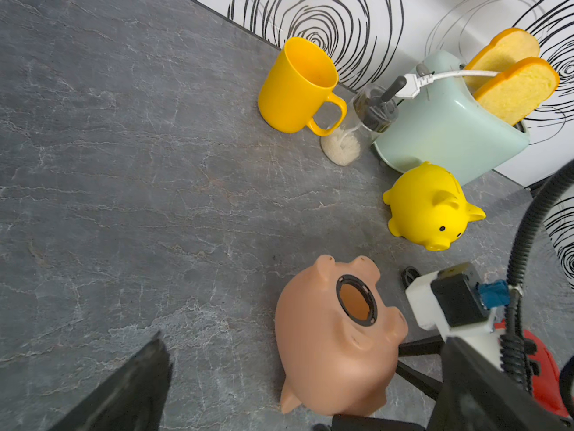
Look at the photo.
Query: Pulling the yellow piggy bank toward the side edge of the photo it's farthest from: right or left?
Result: Left.
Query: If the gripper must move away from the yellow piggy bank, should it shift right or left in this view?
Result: Left.
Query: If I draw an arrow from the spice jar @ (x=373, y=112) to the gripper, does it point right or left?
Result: Left.
